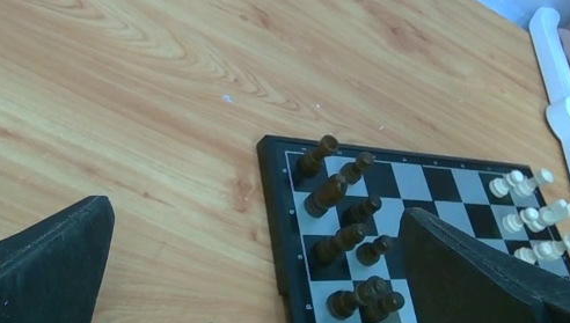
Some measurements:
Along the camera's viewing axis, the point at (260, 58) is 421 mm out.
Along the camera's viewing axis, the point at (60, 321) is 110 mm out.
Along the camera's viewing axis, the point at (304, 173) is 359 mm out.
